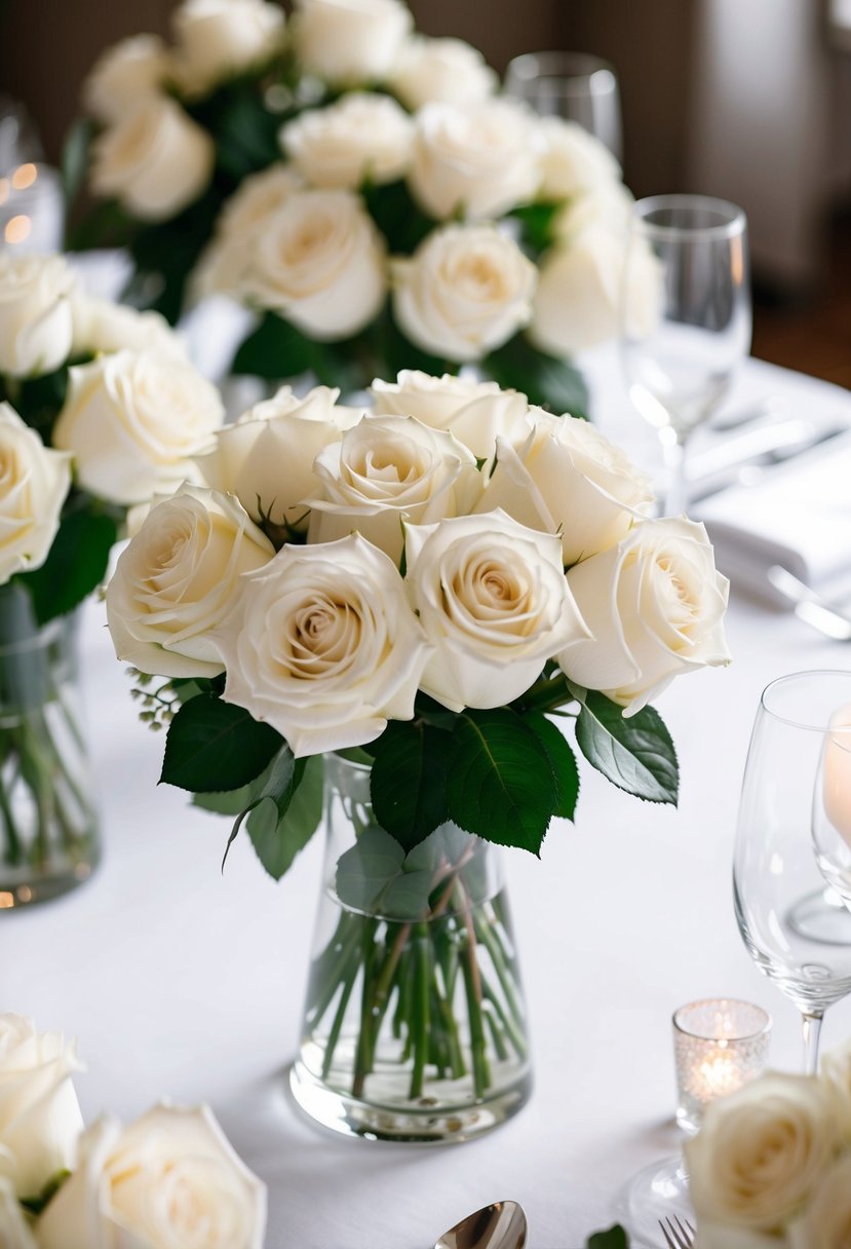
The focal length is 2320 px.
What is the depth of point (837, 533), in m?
1.403
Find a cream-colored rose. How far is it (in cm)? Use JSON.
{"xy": [323, 646], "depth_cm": 84.6}
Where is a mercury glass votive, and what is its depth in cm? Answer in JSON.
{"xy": [717, 1052], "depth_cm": 97.9}
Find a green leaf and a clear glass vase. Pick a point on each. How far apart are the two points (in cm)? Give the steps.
Green leaf: pixel (501, 780), depth ≈ 89.0 cm
Clear glass vase: pixel (411, 981), depth ≈ 97.5 cm
Gap in the image plane ≈ 9.7 cm
Depth gap = 97.5 - 89.0 = 8.5 cm
Straight-line distance = √(gap in the image plane² + depth gap²) = √(9.7² + 8.5²) = 12.9 cm
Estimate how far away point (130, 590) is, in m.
0.896
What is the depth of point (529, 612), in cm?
84.1
